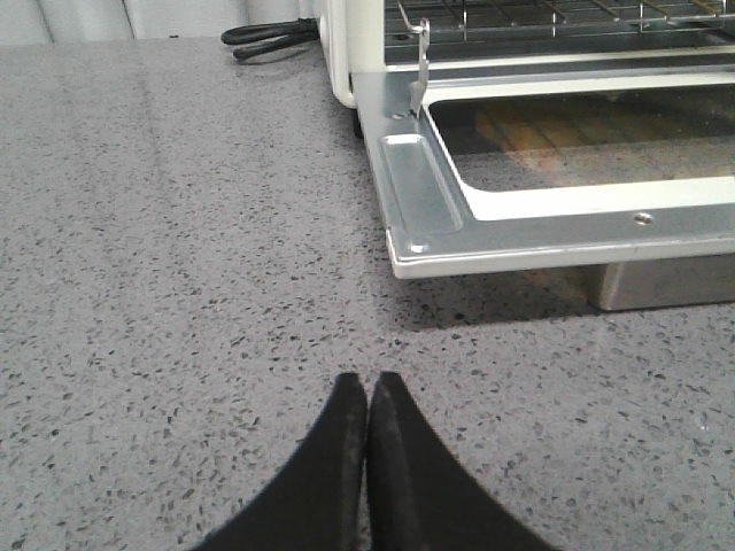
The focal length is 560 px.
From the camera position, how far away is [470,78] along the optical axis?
28.9cm

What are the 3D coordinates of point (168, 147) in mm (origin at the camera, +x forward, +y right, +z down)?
(332, -117, -61)

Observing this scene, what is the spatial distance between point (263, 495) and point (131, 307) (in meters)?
0.160

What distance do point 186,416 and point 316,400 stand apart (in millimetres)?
39

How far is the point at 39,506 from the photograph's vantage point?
0.147m

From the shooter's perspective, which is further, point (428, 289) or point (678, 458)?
point (428, 289)

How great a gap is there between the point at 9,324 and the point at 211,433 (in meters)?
0.099

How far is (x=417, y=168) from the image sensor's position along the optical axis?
0.711 feet

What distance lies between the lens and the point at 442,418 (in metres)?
0.164

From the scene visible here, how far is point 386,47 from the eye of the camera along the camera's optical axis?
29.5 centimetres

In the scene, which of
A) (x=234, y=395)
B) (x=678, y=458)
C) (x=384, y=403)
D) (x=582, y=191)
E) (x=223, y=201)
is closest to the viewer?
(x=384, y=403)

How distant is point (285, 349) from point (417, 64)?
18.3 cm

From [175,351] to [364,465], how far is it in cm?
11.8

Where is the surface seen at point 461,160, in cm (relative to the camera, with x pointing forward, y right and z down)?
(30.1, 4.9, -4.9)

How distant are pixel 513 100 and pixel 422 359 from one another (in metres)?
0.195

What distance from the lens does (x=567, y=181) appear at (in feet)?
0.910

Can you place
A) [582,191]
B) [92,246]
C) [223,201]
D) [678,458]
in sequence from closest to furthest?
[678,458] < [582,191] < [92,246] < [223,201]

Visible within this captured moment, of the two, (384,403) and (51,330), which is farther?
(51,330)

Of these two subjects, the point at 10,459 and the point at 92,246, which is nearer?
the point at 10,459

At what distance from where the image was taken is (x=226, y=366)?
185mm

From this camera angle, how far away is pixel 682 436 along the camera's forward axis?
0.156 m

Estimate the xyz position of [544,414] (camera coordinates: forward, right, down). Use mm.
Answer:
(164, 51, 47)

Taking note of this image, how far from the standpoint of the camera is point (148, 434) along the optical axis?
16.4 centimetres
